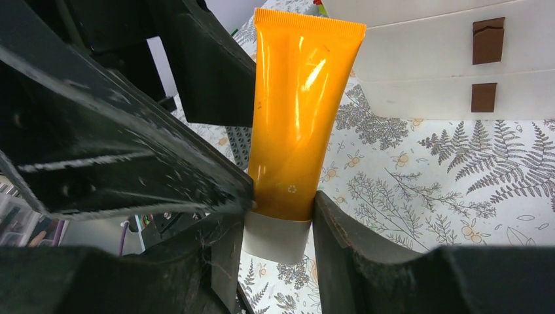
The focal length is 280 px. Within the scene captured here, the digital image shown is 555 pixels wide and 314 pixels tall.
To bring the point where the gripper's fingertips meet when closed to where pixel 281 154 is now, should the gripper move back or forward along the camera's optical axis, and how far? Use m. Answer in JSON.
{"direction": "back", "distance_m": 0.026}

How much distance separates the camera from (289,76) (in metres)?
0.116

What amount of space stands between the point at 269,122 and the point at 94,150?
0.068 metres

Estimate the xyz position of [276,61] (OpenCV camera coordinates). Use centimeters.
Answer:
(-0.2, -4.0, 11.6)

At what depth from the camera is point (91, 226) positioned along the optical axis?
653 mm

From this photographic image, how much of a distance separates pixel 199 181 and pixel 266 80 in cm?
5.1

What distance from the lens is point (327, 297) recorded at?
9.3 centimetres

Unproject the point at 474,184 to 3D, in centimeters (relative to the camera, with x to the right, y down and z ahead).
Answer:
(20.6, 2.5, 29.6)

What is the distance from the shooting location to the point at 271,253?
0.452ft

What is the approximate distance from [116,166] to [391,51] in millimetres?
270

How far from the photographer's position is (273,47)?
0.115m

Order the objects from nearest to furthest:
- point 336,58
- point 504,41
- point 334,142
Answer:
point 336,58, point 504,41, point 334,142

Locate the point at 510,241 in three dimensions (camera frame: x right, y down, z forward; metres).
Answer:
(0.214, 0.075, 0.259)

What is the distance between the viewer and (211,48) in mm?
140

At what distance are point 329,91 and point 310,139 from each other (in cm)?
2.1

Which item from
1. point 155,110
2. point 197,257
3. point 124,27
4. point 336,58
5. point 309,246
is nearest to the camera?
point 197,257

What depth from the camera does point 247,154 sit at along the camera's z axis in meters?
0.489

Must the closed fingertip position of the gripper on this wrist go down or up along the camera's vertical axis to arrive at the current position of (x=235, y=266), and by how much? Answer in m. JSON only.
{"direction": "down", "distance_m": 0.023}

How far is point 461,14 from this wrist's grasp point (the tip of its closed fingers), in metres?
0.210

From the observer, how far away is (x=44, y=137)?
0.103 meters

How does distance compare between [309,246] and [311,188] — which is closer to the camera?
[311,188]

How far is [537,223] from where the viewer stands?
256 millimetres

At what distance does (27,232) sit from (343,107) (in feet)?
2.456

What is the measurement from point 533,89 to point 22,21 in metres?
0.361

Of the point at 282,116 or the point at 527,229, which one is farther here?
the point at 527,229

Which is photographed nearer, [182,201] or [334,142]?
[182,201]

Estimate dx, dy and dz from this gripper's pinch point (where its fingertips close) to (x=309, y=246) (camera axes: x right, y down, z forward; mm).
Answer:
(39, 92, 211)
